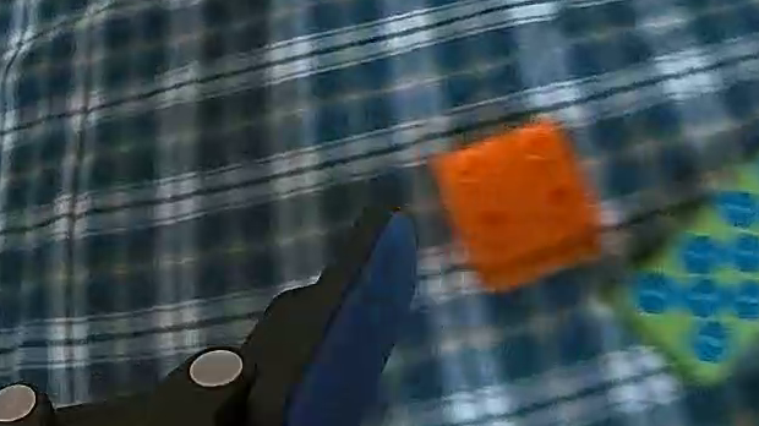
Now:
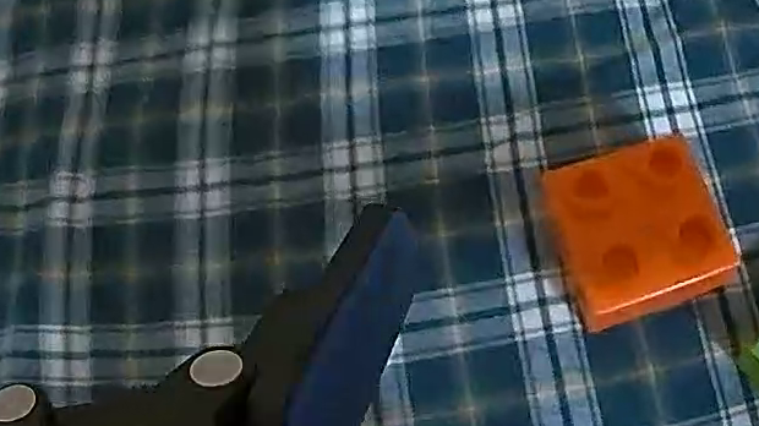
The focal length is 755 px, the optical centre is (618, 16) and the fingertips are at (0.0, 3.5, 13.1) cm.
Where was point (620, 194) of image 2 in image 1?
[498, 173]
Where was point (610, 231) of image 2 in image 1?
[488, 204]
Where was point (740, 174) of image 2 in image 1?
[616, 155]
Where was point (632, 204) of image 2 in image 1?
[509, 180]
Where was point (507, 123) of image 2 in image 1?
[420, 126]
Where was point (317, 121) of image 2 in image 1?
[267, 138]
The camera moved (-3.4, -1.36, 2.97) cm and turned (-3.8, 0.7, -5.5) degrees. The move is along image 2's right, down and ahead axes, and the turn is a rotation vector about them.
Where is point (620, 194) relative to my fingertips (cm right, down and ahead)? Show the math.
In image 1: (498, 173)
Lens distortion: small
Corrected for the turn = (498, 173) rotated by (3.8, -0.7, 5.5) degrees = (478, 109)
Parallax in x = 478 − 620 = -142 px
Pixels from centre = 478 − 618 = -140 px
Depth = (focal length × move right − pixels from centre × move ahead) / parallax = (755 × (-3.4) − (-140) × 2.97) / (-142) = (-2567 − (-415.8)) / (-142) = -2151.2 / (-142) = 15.1 cm
Right of the camera = (x − centre x) × depth / focal length = (620 − 618) × 15.1 / 755 = 0.0 cm
Down from the camera = (y − centre y) × depth / focal length = (194 − 16) × 15.1 / 755 = 3.6 cm
From the fingertips = (right, down, depth) − fingertips = (0.0, 3.6, 15.1) − (0.0, 3.5, 13.1) = (0.0, 0.1, 2.0) cm
Between the fingers? no
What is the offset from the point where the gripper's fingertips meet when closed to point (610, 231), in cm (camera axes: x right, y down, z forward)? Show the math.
In image 1: (488, 204)
Lens distortion: small
Corrected for the turn = (488, 204) rotated by (3.8, -0.7, 5.5) degrees = (465, 139)
Parallax in x = 465 − 610 = -145 px
Pixels from centre = 465 − 618 = -153 px
Depth = (focal length × move right − pixels from centre × move ahead) / parallax = (755 × (-3.4) − (-153) × 2.97) / (-145) = (-2567 − (-454.41)) / (-145) = -2112.59 / (-145) = 14.6 cm
Right of the camera = (x − centre x) × depth / focal length = (610 − 618) × 14.6 / 755 = -0.2 cm
Down from the camera = (y − centre y) × depth / focal length = (231 − 16) × 14.6 / 755 = 4.2 cm
From the fingertips = (right, down, depth) − fingertips = (-0.2, 4.2, 14.6) − (0.0, 3.5, 13.1) = (-0.2, 0.7, 1.5) cm
Between the fingers? maybe
